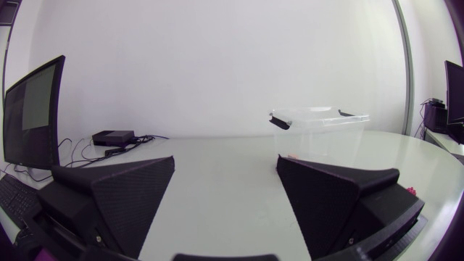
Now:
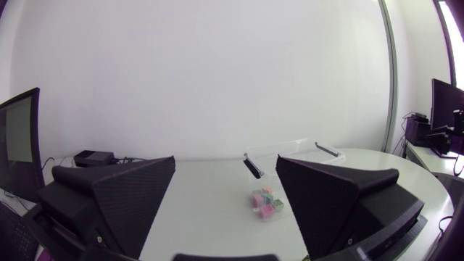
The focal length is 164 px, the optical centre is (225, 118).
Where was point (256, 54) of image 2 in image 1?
[276, 33]
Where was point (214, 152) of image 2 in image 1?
[236, 129]
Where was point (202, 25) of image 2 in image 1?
[224, 7]
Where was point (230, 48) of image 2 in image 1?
[251, 27]
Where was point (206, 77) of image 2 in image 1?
[229, 53]
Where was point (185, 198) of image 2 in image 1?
[206, 166]
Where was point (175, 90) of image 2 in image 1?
[199, 66]
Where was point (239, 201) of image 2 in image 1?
[264, 169]
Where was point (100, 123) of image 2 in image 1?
[122, 102]
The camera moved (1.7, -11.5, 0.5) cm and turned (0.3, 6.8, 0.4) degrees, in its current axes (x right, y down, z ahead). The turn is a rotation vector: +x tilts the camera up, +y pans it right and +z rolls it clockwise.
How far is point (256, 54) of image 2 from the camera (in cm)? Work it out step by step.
Match in image 1: (276, 33)
Lens distortion: too large to triangulate
Depth ≈ 73.5 cm
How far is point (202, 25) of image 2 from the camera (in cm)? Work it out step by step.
Match in image 1: (224, 7)
Lens distortion: too large to triangulate
Depth ≈ 68.6 cm
